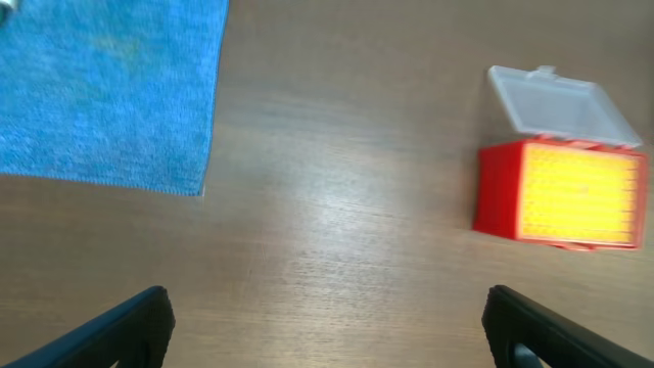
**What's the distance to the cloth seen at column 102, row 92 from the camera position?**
It's 268 mm away.

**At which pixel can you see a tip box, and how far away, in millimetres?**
column 562, row 189, 281 mm

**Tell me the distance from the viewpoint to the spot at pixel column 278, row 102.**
Estimated at 296 mm.

